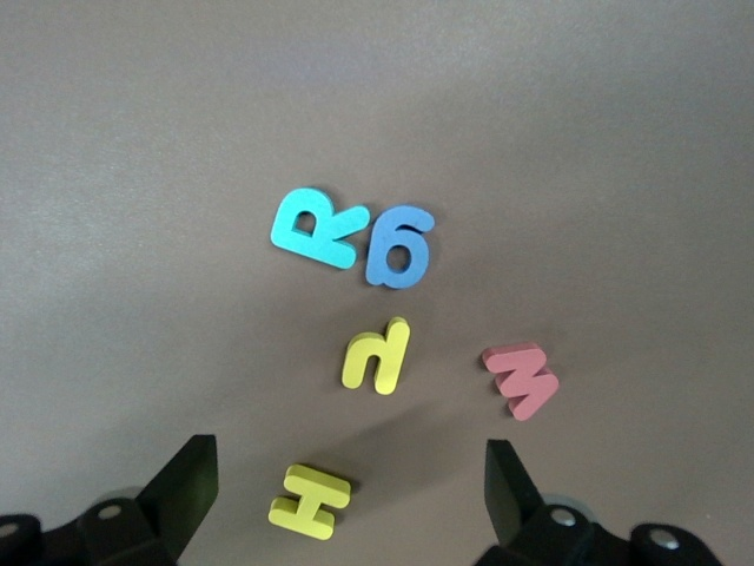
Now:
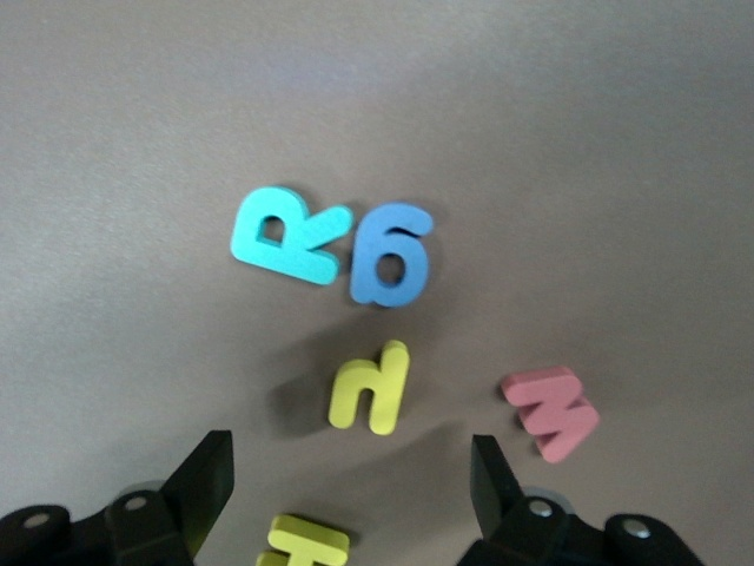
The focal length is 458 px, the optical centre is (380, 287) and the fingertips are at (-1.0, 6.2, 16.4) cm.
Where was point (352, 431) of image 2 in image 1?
[360, 391]
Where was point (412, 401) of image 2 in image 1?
[410, 367]
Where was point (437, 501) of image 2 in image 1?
[427, 454]
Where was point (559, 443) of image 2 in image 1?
[527, 404]
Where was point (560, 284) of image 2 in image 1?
[532, 275]
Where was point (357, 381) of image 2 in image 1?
[367, 349]
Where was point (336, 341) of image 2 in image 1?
[350, 315]
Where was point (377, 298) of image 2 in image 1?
[386, 281]
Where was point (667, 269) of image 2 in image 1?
[615, 266]
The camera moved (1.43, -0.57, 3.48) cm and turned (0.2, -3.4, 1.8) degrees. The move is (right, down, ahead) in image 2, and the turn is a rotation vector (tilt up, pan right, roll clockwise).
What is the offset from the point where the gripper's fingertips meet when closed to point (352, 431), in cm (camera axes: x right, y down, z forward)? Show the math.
Match in image 1: (360, 391)
Lens distortion: small
Without the rotation = (360, 391) rotated by (-0.2, 3.4, -1.8) degrees = (390, 393)
Disparity in x = 390 - 352 = 38 px
Pixels from centre = 390 - 380 = 10 px
Depth = (focal length × move right - pixels from centre × move ahead) / disparity = (458 × 1.43 - 10 × 3.48) / 38 = (654.94 - 34.8) / 38 = 620.14 / 38 = 16.3 cm
Right of the camera = (x - centre x) × depth / focal length = (352 - 380) × 16.3 / 458 = -1.0 cm
Down from the camera = (y - centre y) × depth / focal length = (431 - 287) × 16.3 / 458 = 5.1 cm
From the fingertips = (right, down, depth) - fingertips = (-1.0, 5.1, 16.3) - (-1.0, 6.2, 16.4) = (0.0, -1.1, -0.1) cm
Would closing now pinch that exact spot? maybe
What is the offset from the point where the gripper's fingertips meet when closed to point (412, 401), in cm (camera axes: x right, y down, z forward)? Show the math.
Match in image 1: (410, 367)
Lens distortion: small
Without the rotation = (410, 367) rotated by (-0.2, 3.4, -1.8) degrees = (440, 368)
Disparity in y = 368 - 401 = -33 px
Pixels from centre = 368 - 287 = 81 px
Depth = (focal length × move down - pixels from centre × move ahead) / disparity = (458 × (-0.57) - 81 × 3.48) / (-33) = (-261.06 - 281.88) / (-33) = -542.94 / (-33) = 16.5 cm
Right of the camera = (x - centre x) × depth / focal length = (412 - 380) × 16.5 / 458 = 1.2 cm
Down from the camera = (y - centre y) × depth / focal length = (401 - 287) × 16.5 / 458 = 4.1 cm
From the fingertips = (right, down, depth) - fingertips = (1.2, 4.1, 16.5) - (-1.0, 6.2, 16.4) = (2.2, -2.1, 0.1) cm
Would closing now pinch that exact spot? no
